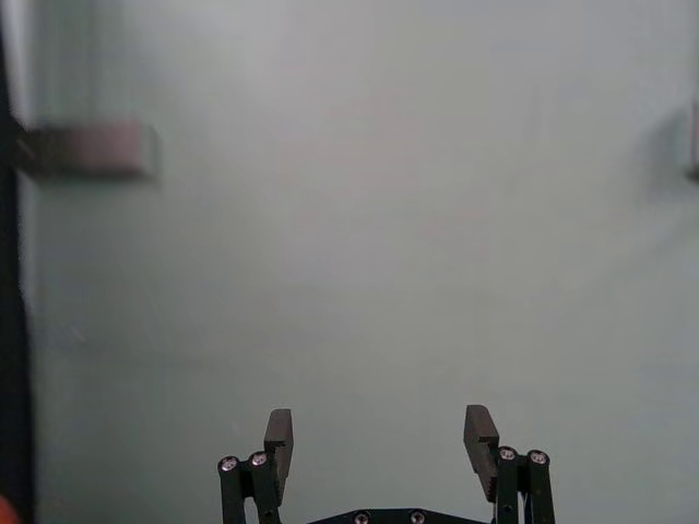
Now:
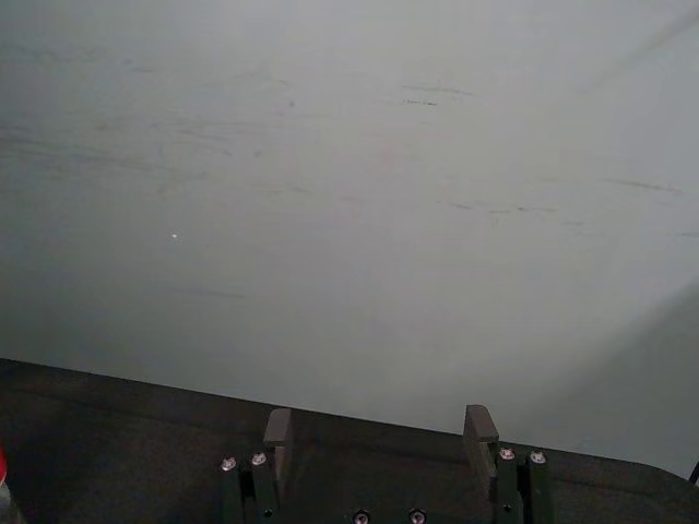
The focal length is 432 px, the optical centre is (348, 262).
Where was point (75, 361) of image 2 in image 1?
out of view
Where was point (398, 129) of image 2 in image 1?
[436, 333]
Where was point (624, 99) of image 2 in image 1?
[638, 301]
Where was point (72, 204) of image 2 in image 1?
[149, 402]
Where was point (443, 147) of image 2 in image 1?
[479, 348]
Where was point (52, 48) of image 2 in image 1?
[152, 277]
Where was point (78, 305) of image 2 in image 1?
[141, 498]
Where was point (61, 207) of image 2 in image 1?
[140, 405]
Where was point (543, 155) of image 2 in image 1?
[573, 351]
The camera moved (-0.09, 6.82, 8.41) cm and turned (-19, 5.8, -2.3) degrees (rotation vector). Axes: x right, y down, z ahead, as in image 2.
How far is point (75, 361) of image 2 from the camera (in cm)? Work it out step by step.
In image 1: out of view, so can't triangulate
Depth by eye ≈ 76.7 cm
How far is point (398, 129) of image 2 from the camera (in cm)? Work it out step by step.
In image 1: (436, 333)
Lens distortion: small
With the camera's turn undone = (436, 333) rotated by (19, -5.8, 2.3) degrees = (391, 191)
Shift in y = 191 - 129 = 62 px
Pixels from centre = 191 - 262 = -71 px
Depth = (focal length * move down - pixels from centre * move ahead) / shift = (432 * 6.82 - (-71) * 8.41) / 62 = (2946.24 - (-597.11)) / 62 = 3543.35 / 62 = 57.2 cm
